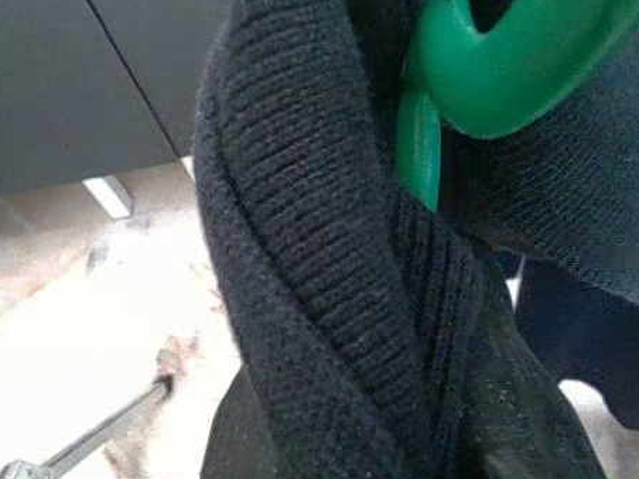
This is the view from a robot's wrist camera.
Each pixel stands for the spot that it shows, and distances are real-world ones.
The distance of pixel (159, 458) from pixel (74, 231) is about 48.5 centimeters.
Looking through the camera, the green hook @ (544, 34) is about 6.0 centimeters away.
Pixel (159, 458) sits 80.4 centimeters from the camera.
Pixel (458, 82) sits 6.1 centimeters from the camera.
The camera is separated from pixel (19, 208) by 113.6 centimeters.
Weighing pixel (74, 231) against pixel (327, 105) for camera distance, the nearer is pixel (327, 105).
